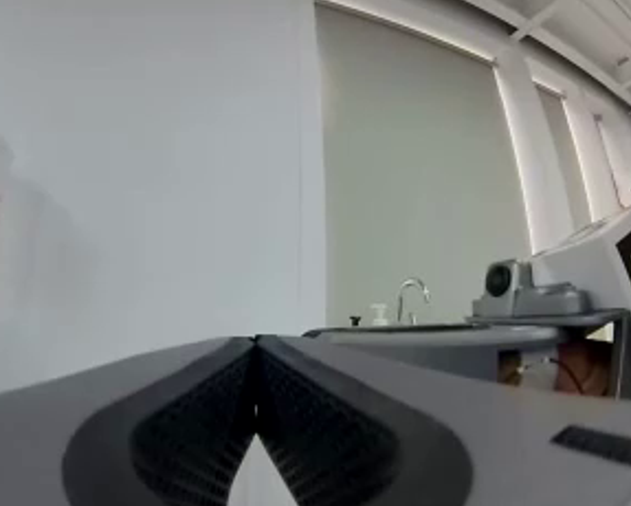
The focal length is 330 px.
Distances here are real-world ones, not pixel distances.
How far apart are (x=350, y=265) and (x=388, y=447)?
50.53 inches

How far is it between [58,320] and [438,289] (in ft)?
4.84

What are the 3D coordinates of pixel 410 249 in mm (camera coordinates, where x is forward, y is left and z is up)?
(1490, -416, 7)

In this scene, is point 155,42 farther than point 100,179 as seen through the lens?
Yes

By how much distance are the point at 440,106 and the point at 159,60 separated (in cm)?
152.0

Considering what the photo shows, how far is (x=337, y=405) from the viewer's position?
0.08 metres

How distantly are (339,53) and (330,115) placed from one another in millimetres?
408

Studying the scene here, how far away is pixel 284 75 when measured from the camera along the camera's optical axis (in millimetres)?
1205

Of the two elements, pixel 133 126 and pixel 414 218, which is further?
pixel 414 218

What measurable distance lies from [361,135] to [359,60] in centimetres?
46.6

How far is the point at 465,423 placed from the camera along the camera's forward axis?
64mm

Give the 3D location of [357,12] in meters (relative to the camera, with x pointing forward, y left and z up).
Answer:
(1.604, -0.298, 1.363)

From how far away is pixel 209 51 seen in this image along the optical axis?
107.6 cm

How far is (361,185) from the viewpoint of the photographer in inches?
55.87

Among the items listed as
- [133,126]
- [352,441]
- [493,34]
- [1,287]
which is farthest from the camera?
[493,34]

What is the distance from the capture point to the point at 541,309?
0.15 m

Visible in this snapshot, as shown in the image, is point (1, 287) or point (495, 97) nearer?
point (1, 287)

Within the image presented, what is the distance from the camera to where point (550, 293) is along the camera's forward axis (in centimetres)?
15.9

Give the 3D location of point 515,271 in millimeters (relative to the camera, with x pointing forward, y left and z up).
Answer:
(181, -111, -14)

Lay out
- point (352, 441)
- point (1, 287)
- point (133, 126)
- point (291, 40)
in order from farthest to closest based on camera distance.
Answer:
point (291, 40)
point (133, 126)
point (1, 287)
point (352, 441)

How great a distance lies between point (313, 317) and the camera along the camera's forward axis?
114.0cm

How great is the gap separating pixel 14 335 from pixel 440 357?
1104mm

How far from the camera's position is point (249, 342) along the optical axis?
119 mm
